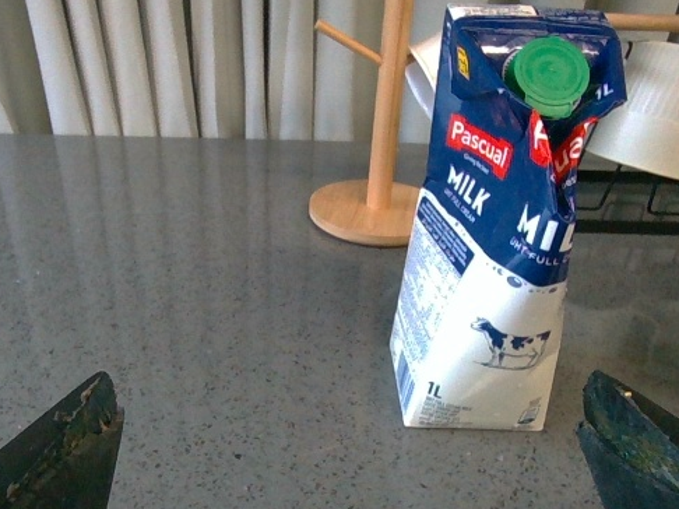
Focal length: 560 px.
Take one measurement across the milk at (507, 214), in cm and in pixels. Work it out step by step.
Actual size ≈ 19.9 cm
Edge pixels: (471, 426), (543, 10)
Apparent size = √((543 − 471)² + (426 − 10)²) = 422 px
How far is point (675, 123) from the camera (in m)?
0.441
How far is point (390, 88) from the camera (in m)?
0.456
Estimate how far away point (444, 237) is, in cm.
27.3
